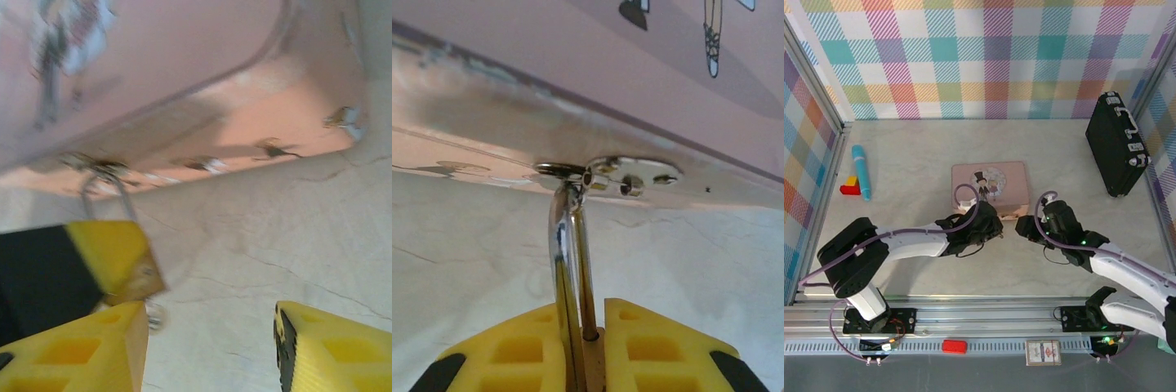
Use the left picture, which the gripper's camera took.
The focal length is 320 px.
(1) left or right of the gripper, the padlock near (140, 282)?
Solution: left
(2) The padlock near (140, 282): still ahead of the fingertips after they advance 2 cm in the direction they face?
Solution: Yep.
